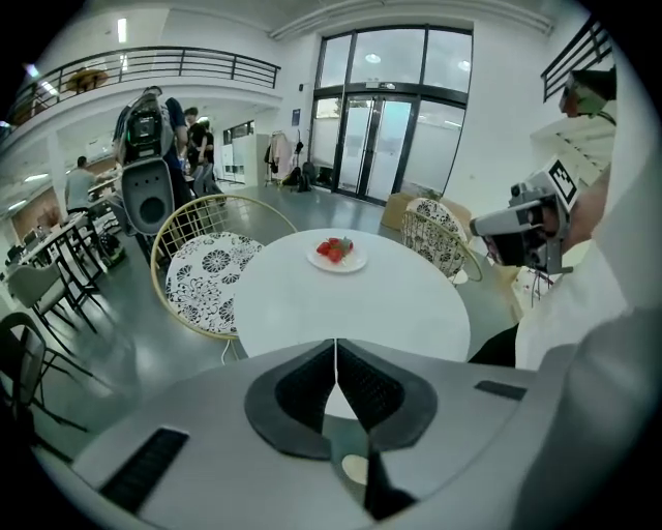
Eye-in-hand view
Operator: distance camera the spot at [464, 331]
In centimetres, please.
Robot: 23.7
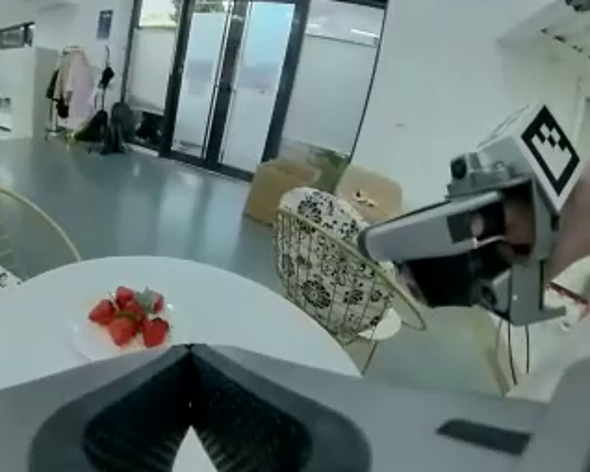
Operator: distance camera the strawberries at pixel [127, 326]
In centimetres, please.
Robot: 26.4
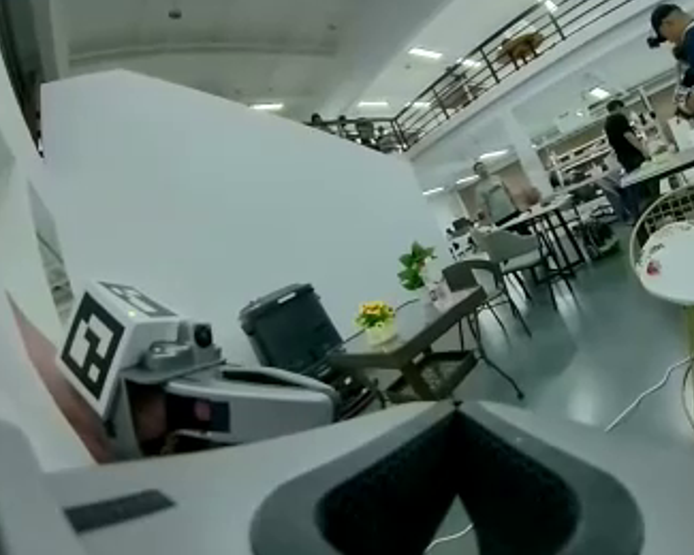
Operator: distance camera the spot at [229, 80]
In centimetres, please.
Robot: 568.4
